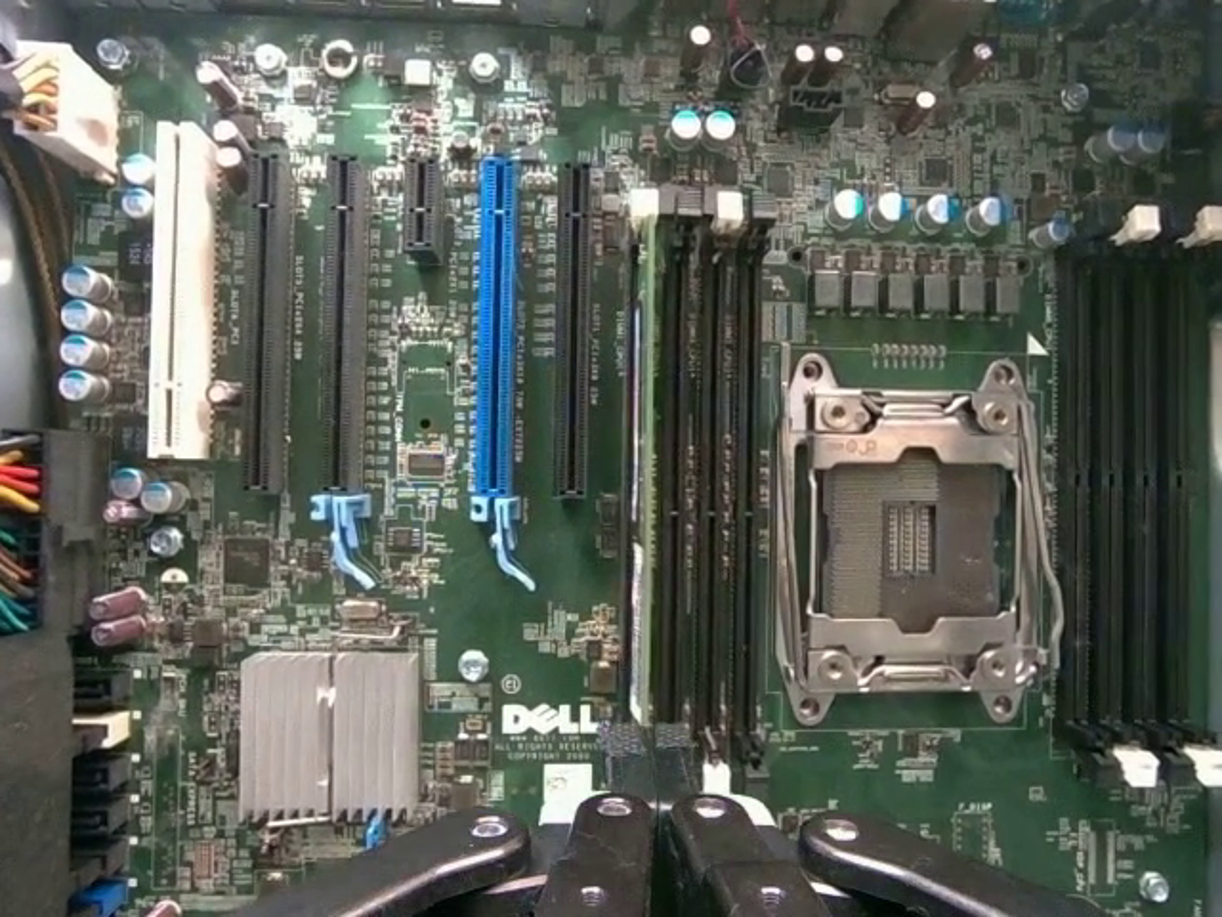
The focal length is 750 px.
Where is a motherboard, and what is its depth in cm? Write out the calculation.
Position in the image: (711, 373)
Endpoints: (111, 458), (1205, 458)
Apparent size = 1205 - 111 = 1094 px
True size: about 31.0 cm
Depth = focal length * true size / apparent size = 750 * 31.0 / 1094 = 21.3 cm
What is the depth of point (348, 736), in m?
0.196
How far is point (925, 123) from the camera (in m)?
0.216
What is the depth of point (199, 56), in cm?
20.5
